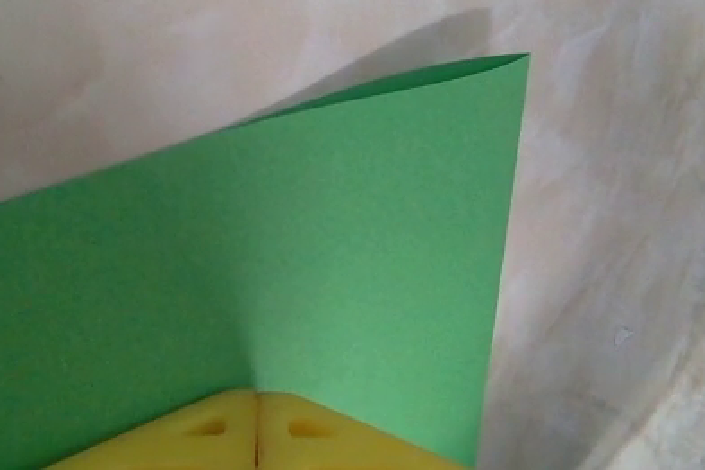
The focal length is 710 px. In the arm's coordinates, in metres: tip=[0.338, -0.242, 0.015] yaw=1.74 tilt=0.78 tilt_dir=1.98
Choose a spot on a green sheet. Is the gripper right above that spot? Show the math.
Green sheet: at (307, 250)
Where the gripper would land: (248, 423)
Error right in the picture ≈ 0.008 m
Error up in the picture ≈ 0.024 m
Picture right, in the arm's axes = (cos(yaw), sin(yaw)) = (cos(1.74), sin(1.74)) = (-0.168, 0.986)
Picture up, in the arm's axes = (-sin(yaw), cos(yaw)) = (-0.986, -0.168)
Move = error right × picture right + error up × picture up = 0.008 × (-0.168, 0.986) + 0.024 × (-0.986, -0.168) = (-0.025, 0.004) m
New position = tip + move = (0.338, -0.242) + (-0.025, 0.004) = (0.313, -0.238) m
Distance to move = √((-0.025)² + 0.004²) = 0.025 m
Lined up (within 0.02 m)? 0.025 ≥ 0.02, so no
